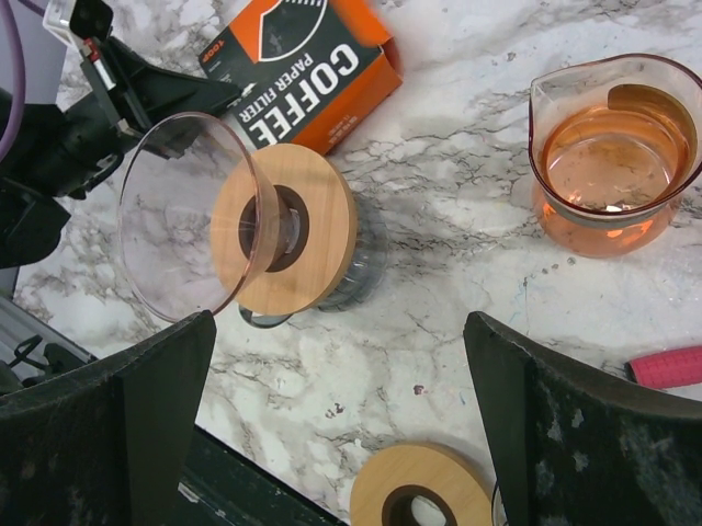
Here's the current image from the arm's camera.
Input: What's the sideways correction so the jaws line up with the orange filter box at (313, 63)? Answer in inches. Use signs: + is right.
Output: -1.1
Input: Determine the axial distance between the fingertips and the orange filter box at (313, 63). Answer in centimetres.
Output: 27.7
